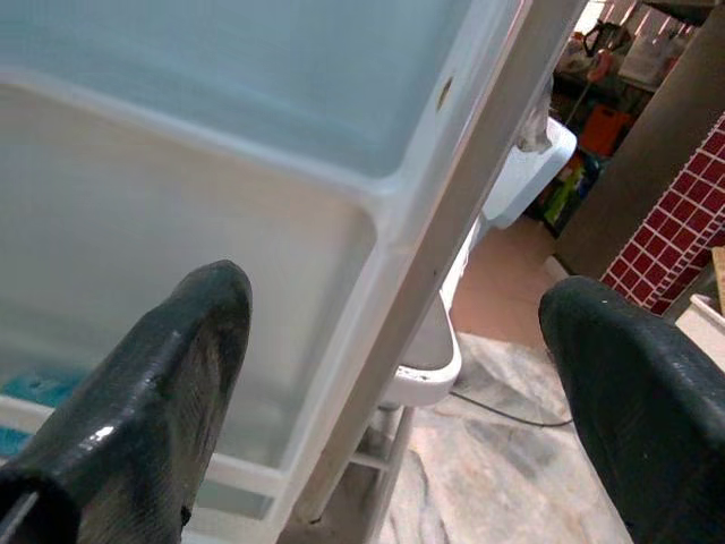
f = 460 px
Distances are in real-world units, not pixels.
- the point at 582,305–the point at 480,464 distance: 97.0 centimeters
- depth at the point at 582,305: 8.9 centimeters
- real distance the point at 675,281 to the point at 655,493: 121.0 centimeters
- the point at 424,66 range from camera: 23.1 centimeters
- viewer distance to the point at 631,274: 115.3 centimeters
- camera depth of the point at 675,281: 105.8 centimeters
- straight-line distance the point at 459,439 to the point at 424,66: 90.6 centimeters
